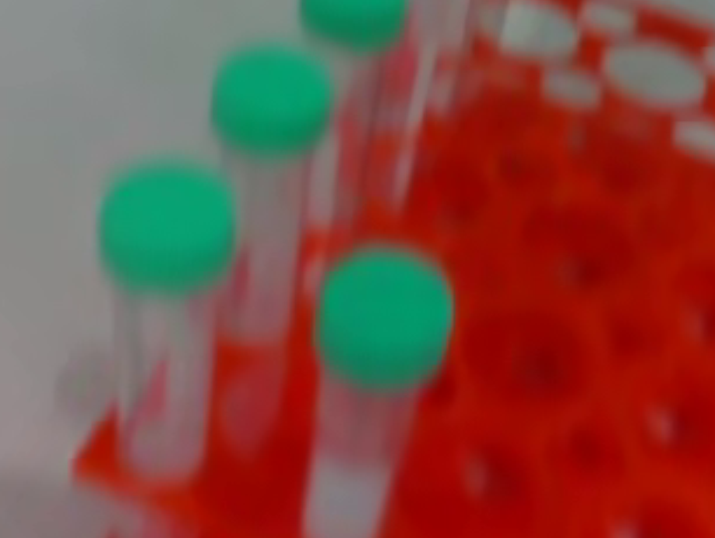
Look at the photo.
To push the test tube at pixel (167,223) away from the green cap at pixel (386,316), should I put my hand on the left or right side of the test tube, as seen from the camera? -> Right.
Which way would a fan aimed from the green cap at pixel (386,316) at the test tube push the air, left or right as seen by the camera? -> Left.
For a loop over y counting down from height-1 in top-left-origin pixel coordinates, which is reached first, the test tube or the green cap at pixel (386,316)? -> The green cap.
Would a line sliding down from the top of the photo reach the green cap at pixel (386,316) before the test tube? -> No.
